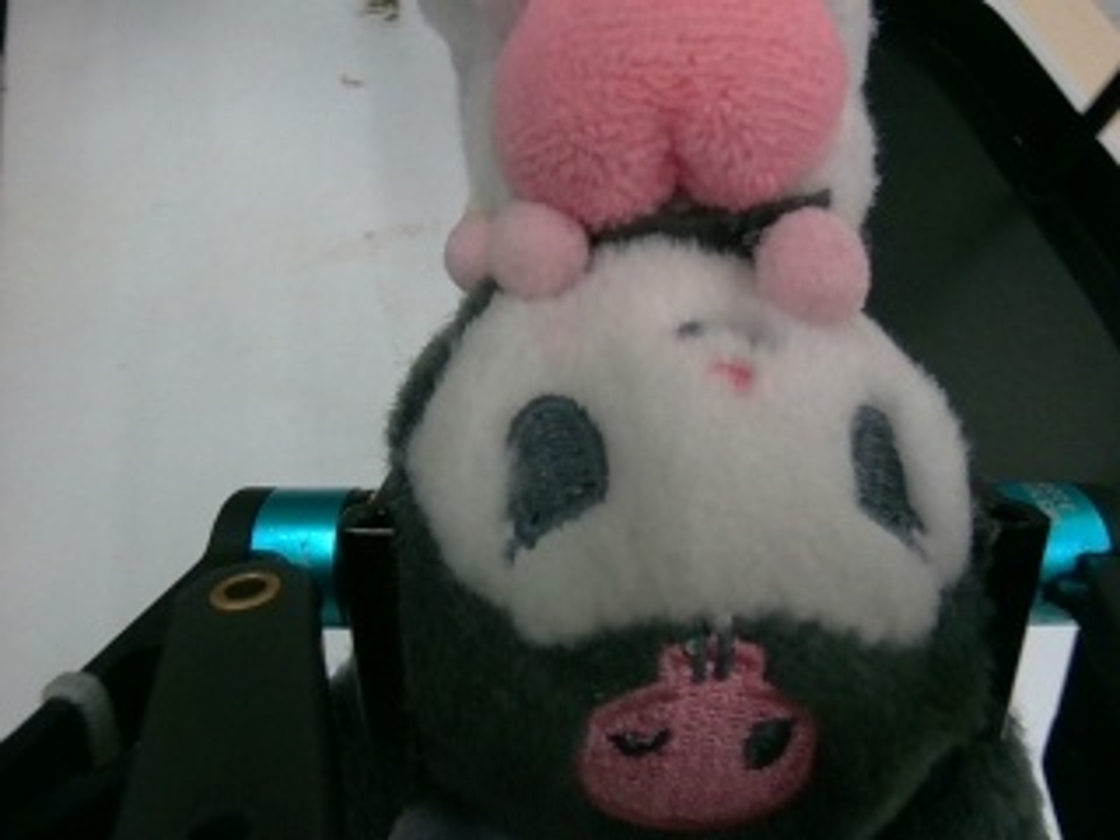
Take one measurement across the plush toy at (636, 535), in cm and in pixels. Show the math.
Real size ≈ 5.7 cm
Edges: (397, 535), (978, 535)
Size in the image = 978 - 397 = 581 px
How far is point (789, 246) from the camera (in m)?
0.069
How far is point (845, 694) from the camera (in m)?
0.066
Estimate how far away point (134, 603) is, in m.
0.237
